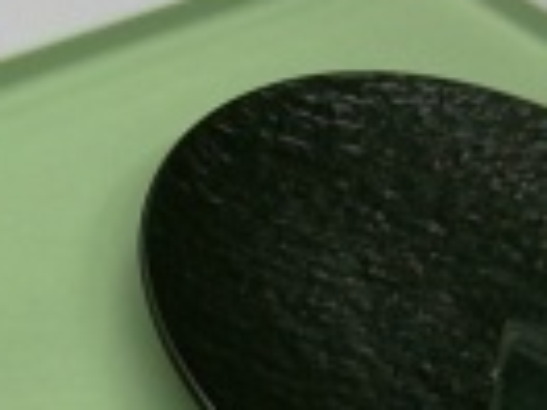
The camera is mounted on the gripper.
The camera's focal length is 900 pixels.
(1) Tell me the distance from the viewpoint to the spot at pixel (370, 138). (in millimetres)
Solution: About 353mm from the camera.
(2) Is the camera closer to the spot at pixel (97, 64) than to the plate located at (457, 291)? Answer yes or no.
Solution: no
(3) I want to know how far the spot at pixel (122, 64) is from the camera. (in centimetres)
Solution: It's 37.5cm away.
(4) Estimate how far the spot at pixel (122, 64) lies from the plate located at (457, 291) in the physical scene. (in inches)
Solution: It comes to 6.4in.
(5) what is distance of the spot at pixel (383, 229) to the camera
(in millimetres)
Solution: 327mm from the camera.
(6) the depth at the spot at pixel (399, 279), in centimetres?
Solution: Close to 31.4cm.
